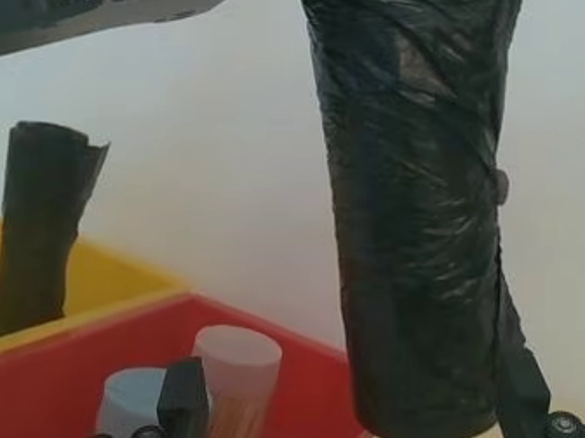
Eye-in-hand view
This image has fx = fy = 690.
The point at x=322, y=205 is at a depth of 48.3 centimeters.
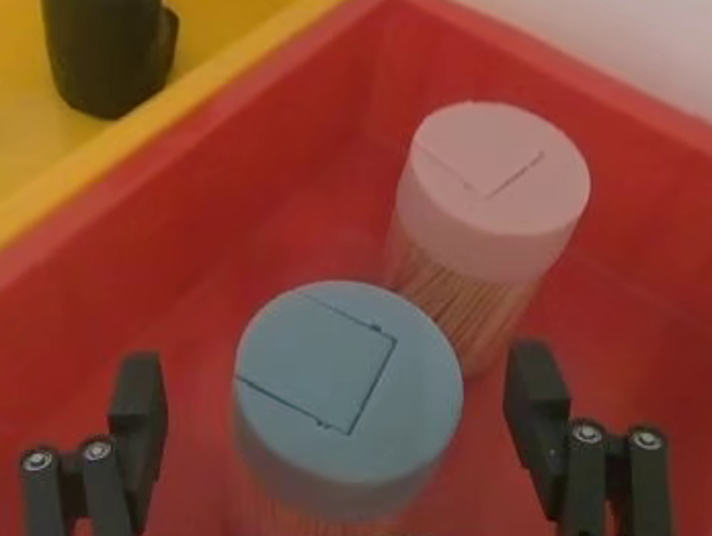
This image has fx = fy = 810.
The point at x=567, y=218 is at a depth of 20.8 centimeters.
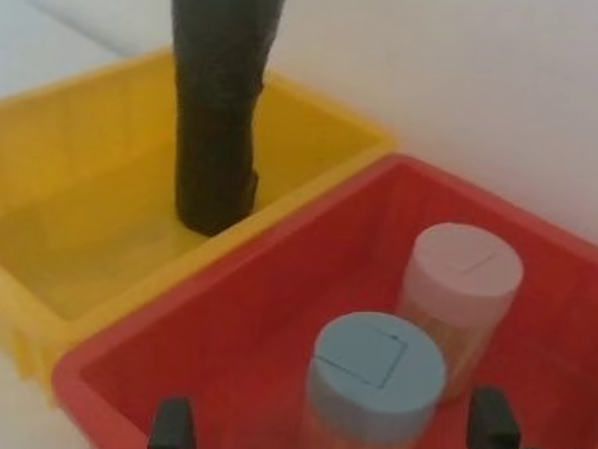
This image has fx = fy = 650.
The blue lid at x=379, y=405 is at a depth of 21.4 centimeters.
